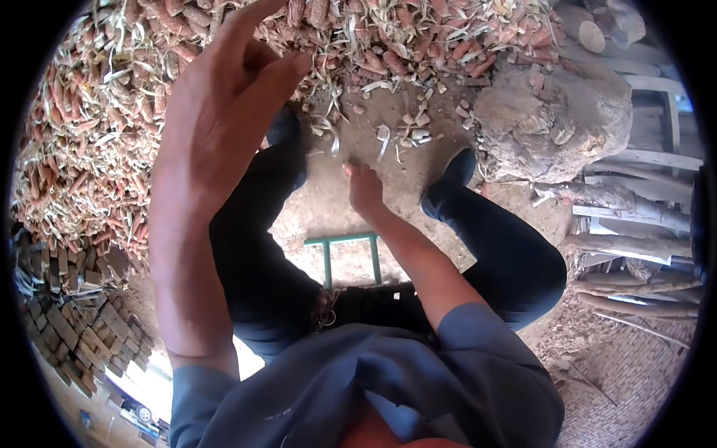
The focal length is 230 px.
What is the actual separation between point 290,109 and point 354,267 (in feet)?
1.893

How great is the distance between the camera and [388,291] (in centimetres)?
51.7

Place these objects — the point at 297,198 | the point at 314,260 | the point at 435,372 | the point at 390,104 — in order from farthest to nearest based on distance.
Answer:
the point at 314,260, the point at 297,198, the point at 390,104, the point at 435,372

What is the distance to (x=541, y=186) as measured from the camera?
2.343 feet

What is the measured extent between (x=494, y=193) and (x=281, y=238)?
0.797 m

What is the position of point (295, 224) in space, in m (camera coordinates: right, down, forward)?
(-0.214, -0.003, 0.747)

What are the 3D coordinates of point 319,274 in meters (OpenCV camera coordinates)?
(-0.149, 0.179, 0.818)

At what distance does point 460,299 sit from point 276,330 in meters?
0.280

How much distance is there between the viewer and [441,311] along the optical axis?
11.35 inches

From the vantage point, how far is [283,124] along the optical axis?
0.576 metres

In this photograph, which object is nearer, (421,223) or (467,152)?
(467,152)

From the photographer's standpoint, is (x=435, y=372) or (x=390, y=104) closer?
(x=435, y=372)

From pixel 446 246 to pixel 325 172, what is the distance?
0.520 metres

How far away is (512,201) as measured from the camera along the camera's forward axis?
2.516 feet

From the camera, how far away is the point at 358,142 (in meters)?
0.660

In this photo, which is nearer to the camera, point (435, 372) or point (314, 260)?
point (435, 372)

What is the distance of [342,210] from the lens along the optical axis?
29.16 inches

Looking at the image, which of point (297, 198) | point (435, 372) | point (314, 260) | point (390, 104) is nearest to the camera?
point (435, 372)

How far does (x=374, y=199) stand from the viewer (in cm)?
55.4

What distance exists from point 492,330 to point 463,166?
1.790ft

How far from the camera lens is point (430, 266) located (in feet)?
1.195

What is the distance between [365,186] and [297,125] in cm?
27.0

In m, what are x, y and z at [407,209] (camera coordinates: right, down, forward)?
(0.158, -0.052, 0.752)
